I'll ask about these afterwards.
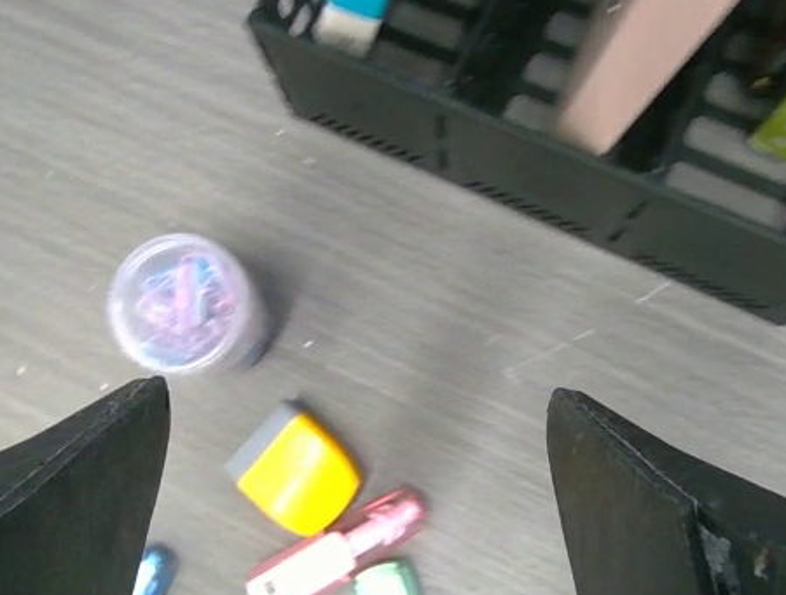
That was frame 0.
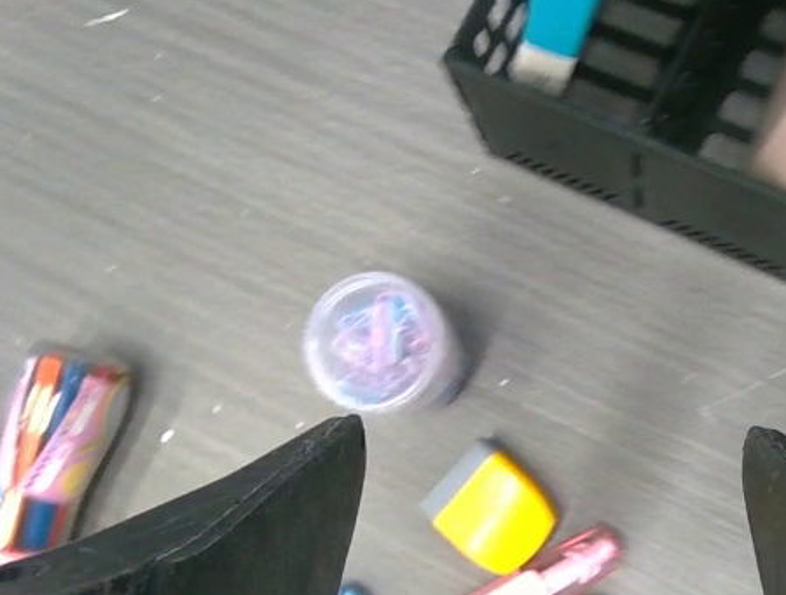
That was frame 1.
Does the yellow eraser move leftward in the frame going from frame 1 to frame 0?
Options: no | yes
yes
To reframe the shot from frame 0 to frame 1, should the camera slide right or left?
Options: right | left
left
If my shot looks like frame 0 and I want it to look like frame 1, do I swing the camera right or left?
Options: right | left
left
